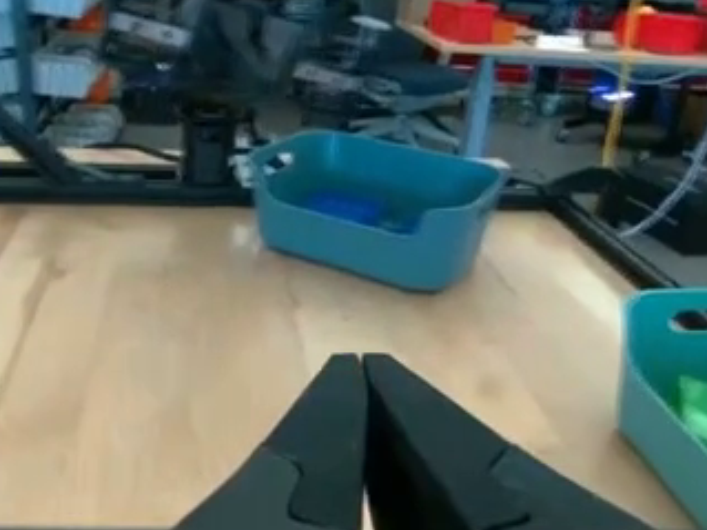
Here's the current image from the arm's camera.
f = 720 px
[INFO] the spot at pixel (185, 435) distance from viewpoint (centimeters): 39.2
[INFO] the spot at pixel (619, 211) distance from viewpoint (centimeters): 80.6
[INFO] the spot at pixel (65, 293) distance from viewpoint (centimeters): 51.7
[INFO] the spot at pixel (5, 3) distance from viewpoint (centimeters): 252.6
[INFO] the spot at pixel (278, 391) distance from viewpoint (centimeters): 43.9
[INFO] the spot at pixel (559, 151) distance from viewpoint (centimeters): 400.4
